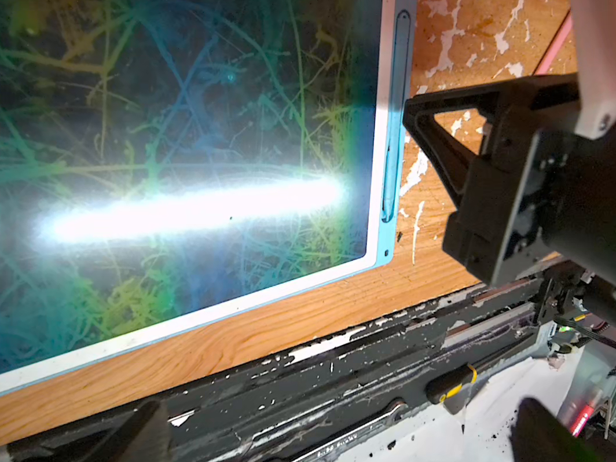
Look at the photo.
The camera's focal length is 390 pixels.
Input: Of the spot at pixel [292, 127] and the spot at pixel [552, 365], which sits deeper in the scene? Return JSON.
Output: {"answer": "spot at pixel [552, 365]"}
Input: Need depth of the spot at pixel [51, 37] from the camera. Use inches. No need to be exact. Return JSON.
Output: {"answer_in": 6}
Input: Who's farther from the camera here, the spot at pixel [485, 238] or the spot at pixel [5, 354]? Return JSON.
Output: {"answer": "spot at pixel [5, 354]"}
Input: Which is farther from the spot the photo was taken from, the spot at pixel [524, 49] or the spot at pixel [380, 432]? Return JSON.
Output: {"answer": "spot at pixel [380, 432]"}
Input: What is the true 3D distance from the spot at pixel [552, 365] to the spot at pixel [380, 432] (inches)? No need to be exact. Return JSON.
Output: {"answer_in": 12}
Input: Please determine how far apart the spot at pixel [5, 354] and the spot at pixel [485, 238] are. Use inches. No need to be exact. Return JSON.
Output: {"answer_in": 8}
